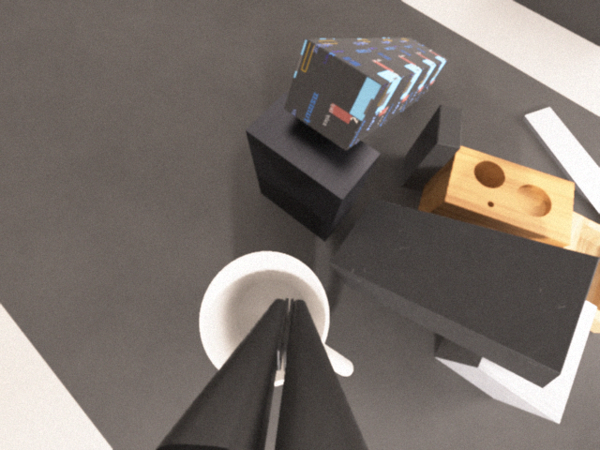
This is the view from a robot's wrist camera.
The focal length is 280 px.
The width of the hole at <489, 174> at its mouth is 25mm.
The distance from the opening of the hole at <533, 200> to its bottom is 5mm.
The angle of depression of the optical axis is 71°.
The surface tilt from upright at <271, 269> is 6°.
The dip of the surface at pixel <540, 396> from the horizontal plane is 0°.
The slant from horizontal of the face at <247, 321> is 0°.
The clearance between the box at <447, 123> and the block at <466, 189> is 4mm.
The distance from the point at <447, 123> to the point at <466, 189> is 55mm.
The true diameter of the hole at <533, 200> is 28mm.
